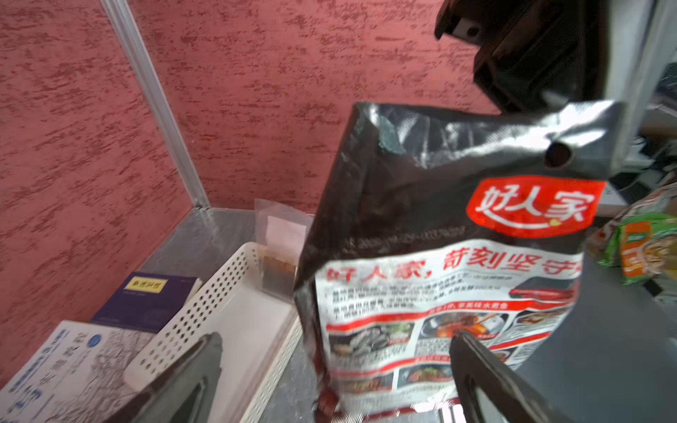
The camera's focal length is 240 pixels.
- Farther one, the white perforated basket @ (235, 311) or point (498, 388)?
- the white perforated basket @ (235, 311)
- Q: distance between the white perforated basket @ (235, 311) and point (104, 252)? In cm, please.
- 34.4 centimeters
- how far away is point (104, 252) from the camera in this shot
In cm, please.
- 55.7 centimeters
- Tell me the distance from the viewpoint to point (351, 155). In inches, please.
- 2.9 inches
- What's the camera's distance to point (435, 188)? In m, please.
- 0.078 meters
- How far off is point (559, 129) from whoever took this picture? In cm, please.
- 7.2 centimeters
